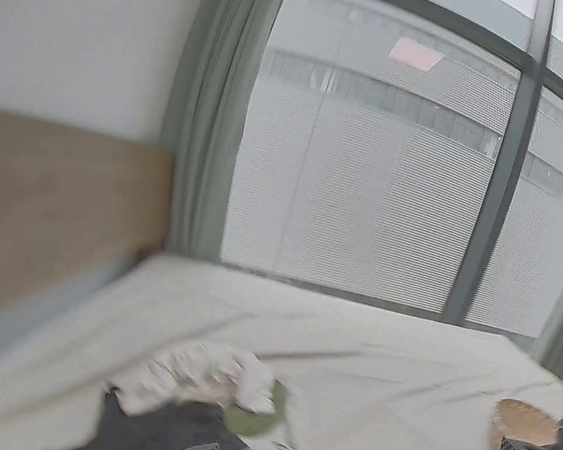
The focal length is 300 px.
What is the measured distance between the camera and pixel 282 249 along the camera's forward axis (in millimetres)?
1522

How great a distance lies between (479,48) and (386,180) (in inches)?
38.08

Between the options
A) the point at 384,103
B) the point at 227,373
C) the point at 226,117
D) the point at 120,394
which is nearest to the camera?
the point at 120,394

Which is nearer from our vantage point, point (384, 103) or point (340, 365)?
point (340, 365)

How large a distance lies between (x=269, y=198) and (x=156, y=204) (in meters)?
0.517

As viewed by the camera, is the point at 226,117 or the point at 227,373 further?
the point at 226,117

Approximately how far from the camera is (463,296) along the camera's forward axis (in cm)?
143.1

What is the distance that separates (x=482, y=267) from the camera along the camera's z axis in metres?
1.392

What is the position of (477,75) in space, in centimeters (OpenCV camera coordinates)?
(101.5, -89.7, 140.8)

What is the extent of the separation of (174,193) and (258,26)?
81.0 centimetres

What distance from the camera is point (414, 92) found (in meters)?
1.438

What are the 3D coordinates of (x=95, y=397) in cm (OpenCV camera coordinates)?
(-36.5, 29.2, 47.3)

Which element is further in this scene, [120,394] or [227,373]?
[227,373]

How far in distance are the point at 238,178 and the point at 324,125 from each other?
486mm

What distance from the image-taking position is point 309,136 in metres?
1.483

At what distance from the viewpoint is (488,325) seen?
56.78 inches

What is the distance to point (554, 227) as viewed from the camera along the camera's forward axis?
1.361 metres

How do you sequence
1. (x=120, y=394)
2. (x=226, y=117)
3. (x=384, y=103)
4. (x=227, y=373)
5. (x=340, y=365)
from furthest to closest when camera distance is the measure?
1. (x=384, y=103)
2. (x=226, y=117)
3. (x=340, y=365)
4. (x=227, y=373)
5. (x=120, y=394)

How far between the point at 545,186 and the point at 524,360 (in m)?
1.031

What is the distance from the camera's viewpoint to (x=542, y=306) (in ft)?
4.575

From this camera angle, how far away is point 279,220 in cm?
151.5

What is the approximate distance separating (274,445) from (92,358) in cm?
43.6

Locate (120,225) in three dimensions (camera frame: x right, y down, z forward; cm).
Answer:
(-55.4, -1.9, 102.4)
